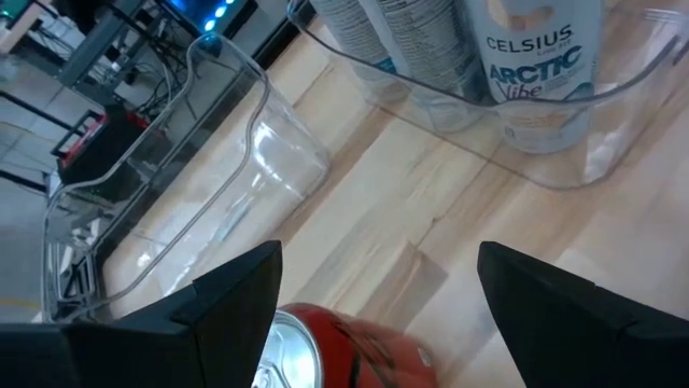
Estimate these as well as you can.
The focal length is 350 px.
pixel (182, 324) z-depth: 2.3 in
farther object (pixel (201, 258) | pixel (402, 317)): Pixel (201, 258)
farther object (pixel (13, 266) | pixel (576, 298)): Pixel (13, 266)
